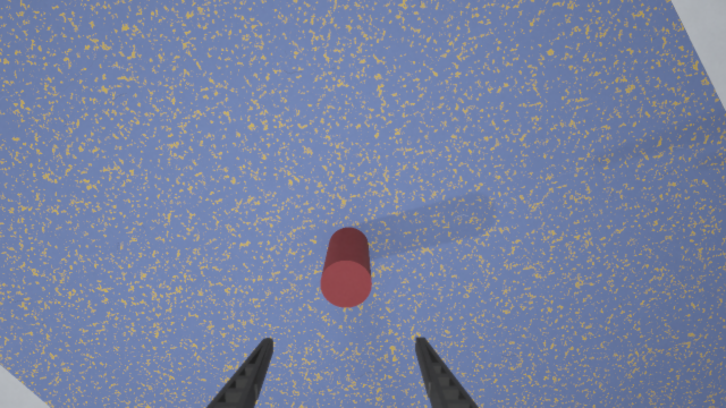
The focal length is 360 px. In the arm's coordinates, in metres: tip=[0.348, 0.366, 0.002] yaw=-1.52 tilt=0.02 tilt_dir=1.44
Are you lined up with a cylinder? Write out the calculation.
Cylinder: at (346, 269)
Going straight down, the gripper lands at: (348, 275)
Offset right in the picture ≈ -0.002 m
Offset up in the picture ≈ 0.005 m
Picture right, in the arm's axes = (cos(yaw), sin(yaw)) = (cos(-1.52), sin(-1.52)) = (0.051, -0.999)
Picture up, in the arm's axes = (-sin(yaw), cos(yaw)) = (0.999, 0.051)
Move = offset right × picture right + offset up × picture up = -0.002 × (0.051, -0.999) + 0.005 × (0.999, 0.051) = (0.005, 0.002) m
Goal = tip + move = (0.348, 0.366) + (0.005, 0.002) = (0.353, 0.368) m
Distance to move = √(0.005² + 0.002²) = 0.005 m
Lined up (within 0.02 m)? 0.005 < 0.02, so yes
